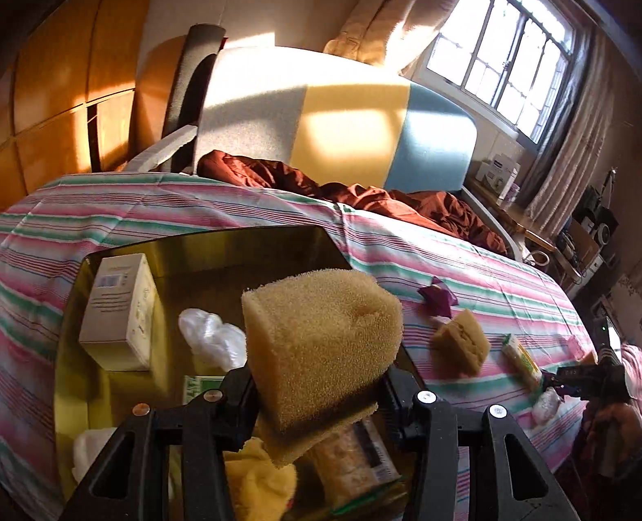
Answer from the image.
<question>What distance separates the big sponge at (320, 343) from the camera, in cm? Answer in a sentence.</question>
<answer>The big sponge at (320, 343) lies at roughly 7.1 cm from the camera.</answer>
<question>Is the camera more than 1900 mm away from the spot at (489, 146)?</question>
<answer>No</answer>
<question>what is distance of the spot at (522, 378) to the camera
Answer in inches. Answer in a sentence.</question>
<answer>The range from the camera to the spot at (522, 378) is 10.0 in.</answer>
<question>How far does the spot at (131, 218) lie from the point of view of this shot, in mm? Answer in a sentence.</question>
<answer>The estimated depth of the spot at (131, 218) from the camera is 301 mm.</answer>
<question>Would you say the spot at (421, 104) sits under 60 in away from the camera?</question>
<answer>Yes</answer>
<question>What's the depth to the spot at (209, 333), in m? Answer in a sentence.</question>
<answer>The z-distance from the camera to the spot at (209, 333) is 0.175 m.</answer>
